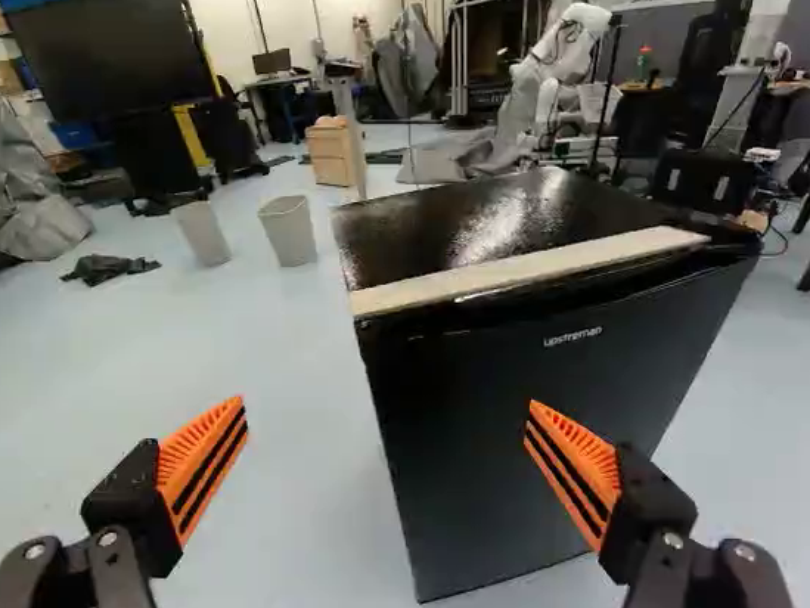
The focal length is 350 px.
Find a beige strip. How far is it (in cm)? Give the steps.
Pixel: (649, 241)
Edge pixels: (352, 304), (696, 233)
Apparent size = sqrt((696 - 352)^2 + (304 - 233)^2) = 351 px
Actual size: about 42.4 cm
Depth = focal length * actual size / apparent size = 350 * 42.4 / 351 = 42.3 cm
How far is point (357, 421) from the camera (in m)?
1.23
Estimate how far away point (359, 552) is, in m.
0.89
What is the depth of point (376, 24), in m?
7.20
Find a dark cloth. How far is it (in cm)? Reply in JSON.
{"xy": [92, 269], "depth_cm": 248.1}
